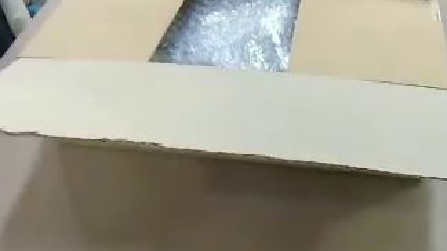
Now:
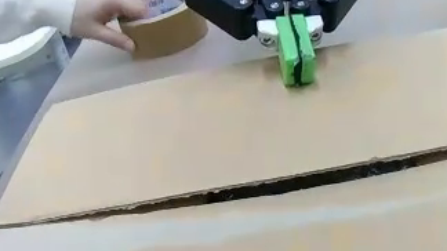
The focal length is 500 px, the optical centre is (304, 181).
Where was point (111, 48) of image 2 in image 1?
out of view
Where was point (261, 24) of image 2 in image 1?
out of view
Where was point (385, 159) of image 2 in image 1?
out of view
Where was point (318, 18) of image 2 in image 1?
out of view
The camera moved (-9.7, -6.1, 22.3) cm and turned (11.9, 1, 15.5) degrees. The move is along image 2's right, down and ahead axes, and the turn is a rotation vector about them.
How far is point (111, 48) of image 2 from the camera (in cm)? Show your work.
Match in image 1: out of view, so can't triangulate
Estimated depth: about 65.6 cm
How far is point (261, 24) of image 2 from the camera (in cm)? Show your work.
Match in image 1: out of view, so can't triangulate
Estimated depth: about 28.2 cm
